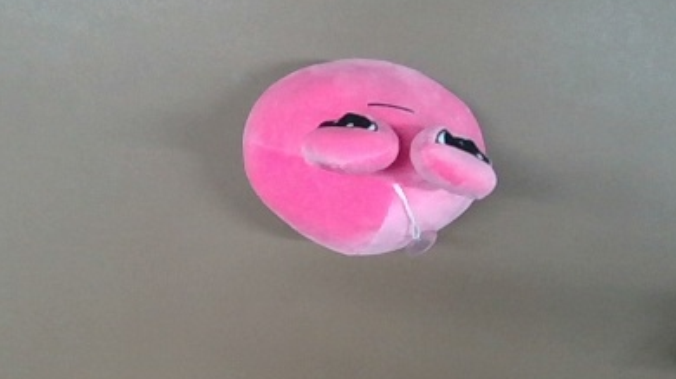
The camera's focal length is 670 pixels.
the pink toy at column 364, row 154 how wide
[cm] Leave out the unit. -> 15.7
